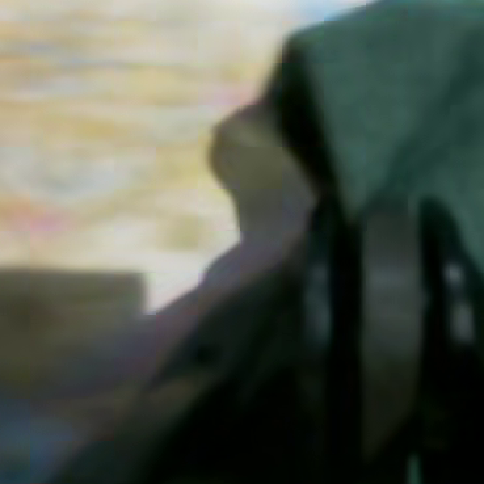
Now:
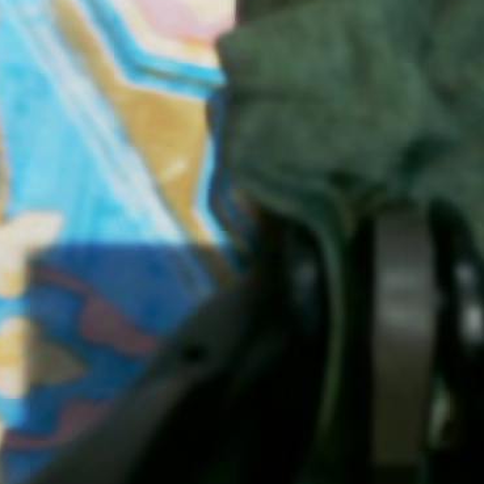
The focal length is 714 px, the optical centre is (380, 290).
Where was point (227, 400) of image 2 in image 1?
on the gripper
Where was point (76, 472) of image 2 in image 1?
on the gripper
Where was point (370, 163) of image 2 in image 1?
moved
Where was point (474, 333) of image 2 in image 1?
on the gripper
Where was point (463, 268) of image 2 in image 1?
on the gripper
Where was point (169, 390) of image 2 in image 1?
on the gripper
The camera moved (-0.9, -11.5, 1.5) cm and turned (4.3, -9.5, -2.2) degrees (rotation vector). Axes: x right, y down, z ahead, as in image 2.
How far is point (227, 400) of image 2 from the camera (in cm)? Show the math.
In image 1: it moves with the camera, so can't triangulate
Depth by eye ≈ 7.9 cm
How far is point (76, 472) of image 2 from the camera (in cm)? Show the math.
In image 1: it moves with the camera, so can't triangulate
Depth by eye ≈ 6.7 cm
